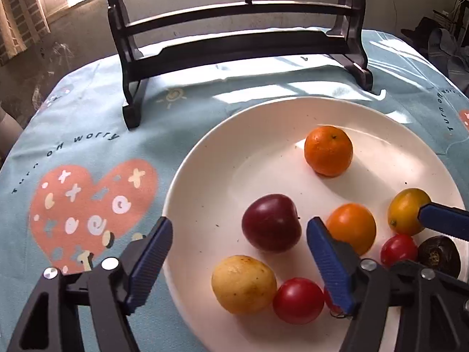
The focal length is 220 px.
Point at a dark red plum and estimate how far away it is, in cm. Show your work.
Location: (271, 222)
Edges: (242, 231), (298, 217)
Size in the image = sqrt((298 - 242)^2 + (231 - 217)^2) = 58 px
Physical size ≈ 3.6 cm
Distance from the camera = focal length * physical size / size in the image = 220 * 3.6 / 58 = 13.7 cm
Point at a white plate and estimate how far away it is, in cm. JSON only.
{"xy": [238, 348], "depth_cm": 9.2}
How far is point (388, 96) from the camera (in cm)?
27.3
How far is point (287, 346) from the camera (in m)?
0.102
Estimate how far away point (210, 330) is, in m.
0.097
